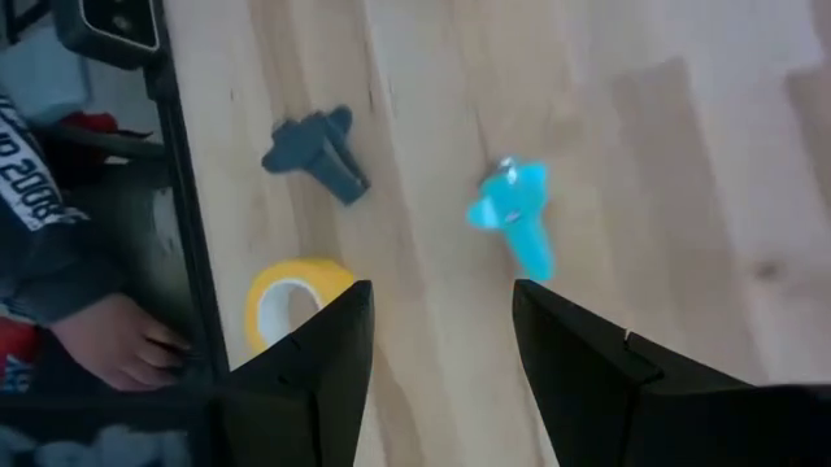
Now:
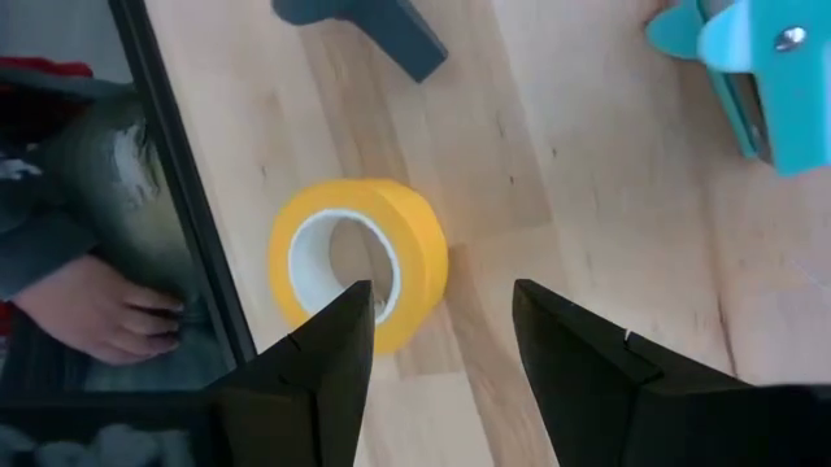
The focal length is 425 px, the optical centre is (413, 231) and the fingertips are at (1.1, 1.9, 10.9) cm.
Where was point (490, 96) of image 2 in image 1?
[393, 216]
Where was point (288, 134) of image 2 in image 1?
[268, 226]
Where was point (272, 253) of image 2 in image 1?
[247, 309]
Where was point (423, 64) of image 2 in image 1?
[349, 199]
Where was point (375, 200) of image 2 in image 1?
[317, 273]
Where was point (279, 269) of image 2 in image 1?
[252, 321]
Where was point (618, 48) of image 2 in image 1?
[467, 194]
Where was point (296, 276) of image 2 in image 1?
[263, 328]
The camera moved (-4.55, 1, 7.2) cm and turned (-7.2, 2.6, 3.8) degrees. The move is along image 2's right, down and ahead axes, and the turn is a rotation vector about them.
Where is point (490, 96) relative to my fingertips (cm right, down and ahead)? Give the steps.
In image 1: (393, 216)
Lens distortion: small
Corrected for the turn = (393, 216) rotated by (7.2, -2.6, -3.8) degrees = (370, 164)
Disparity in x = 370 − 490 = -120 px
Pixels from centre = 370 − 413 = -43 px
Depth = (focal length × move right − pixels from centre × move ahead) / disparity = (425 × (-4.55) − (-43) × 7.2) / (-120) = (-1933.75 − (-309.6)) / (-120) = -1624.15 / (-120) = 13.5 cm
Right of the camera = (x − centre x) × depth / focal length = (490 − 413) × 13.5 / 425 = 2.4 cm
Down from the camera = (y − centre y) × depth / focal length = (96 − 231) × 13.5 / 425 = -4.3 cm
From the fingertips = (right, down, depth) − fingertips = (2.4, -4.3, 13.5) − (1.1, 1.9, 10.9) = (1.3, -6.2, 2.6) cm
Between the fingers? no
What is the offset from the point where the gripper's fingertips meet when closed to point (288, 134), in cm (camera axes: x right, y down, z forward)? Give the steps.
In image 1: (268, 226)
Lens distortion: small
Corrected for the turn = (268, 226) rotated by (7.2, -2.6, -3.8) degrees = (243, 182)
Disparity in y = 182 − 134 = 48 px
Pixels from centre = 182 − 231 = -49 px
Depth = (focal length × move down − pixels from centre × move ahead) / disparity = (425 × 1 − (-49) × 7.2) / 48 = (425 − (-352.8)) / 48 = 777.8 / 48 = 16.2 cm
Right of the camera = (x − centre x) × depth / focal length = (288 − 413) × 16.2 / 425 = -4.8 cm
Down from the camera = (y − centre y) × depth / focal length = (134 − 231) × 16.2 / 425 = -3.7 cm
From the fingertips = (right, down, depth) − fingertips = (-4.8, -3.7, 16.2) − (1.1, 1.9, 10.9) = (-5.9, -5.6, 5.3) cm
Between the fingers? no
